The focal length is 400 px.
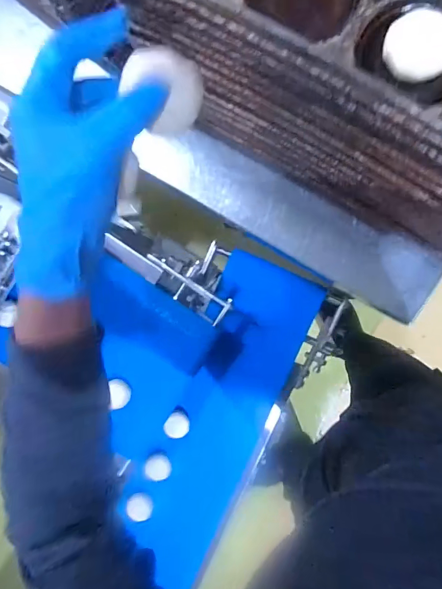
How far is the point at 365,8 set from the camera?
34.6 cm

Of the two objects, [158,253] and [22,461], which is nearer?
[22,461]

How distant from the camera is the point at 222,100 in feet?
1.660

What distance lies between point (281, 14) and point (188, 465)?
0.755 meters

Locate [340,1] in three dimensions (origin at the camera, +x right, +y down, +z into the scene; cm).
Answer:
(10.8, -26.5, 36.1)

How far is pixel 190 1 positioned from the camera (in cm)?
36.2

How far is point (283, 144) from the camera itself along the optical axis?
516 mm

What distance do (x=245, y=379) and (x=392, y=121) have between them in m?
0.576

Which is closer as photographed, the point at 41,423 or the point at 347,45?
the point at 41,423

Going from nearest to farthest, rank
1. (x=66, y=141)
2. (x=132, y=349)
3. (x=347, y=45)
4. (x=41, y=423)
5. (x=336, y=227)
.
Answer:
(x=66, y=141), (x=41, y=423), (x=347, y=45), (x=336, y=227), (x=132, y=349)

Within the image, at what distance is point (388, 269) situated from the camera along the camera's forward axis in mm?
585

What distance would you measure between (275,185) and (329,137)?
0.190 m

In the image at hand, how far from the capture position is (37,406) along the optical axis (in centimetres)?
27.1

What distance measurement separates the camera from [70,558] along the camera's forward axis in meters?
0.291

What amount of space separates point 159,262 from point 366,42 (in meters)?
0.520

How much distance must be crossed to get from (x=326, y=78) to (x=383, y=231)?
28.3cm

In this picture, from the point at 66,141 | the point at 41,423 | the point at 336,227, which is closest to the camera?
the point at 66,141

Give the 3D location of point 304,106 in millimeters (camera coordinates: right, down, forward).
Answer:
(86, -194, 411)

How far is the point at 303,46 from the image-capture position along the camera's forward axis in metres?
0.329

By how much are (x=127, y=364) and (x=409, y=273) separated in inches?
19.87

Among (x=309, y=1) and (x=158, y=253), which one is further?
(x=158, y=253)

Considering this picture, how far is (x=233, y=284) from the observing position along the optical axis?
804 mm

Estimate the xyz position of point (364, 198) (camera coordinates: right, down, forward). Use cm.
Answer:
(18.7, -12.5, 51.8)
